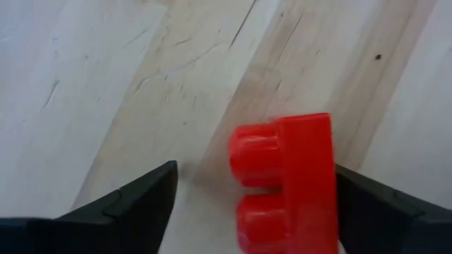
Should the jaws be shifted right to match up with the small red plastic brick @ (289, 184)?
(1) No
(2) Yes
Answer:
(2) Yes
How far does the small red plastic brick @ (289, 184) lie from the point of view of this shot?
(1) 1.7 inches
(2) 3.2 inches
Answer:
(2) 3.2 inches
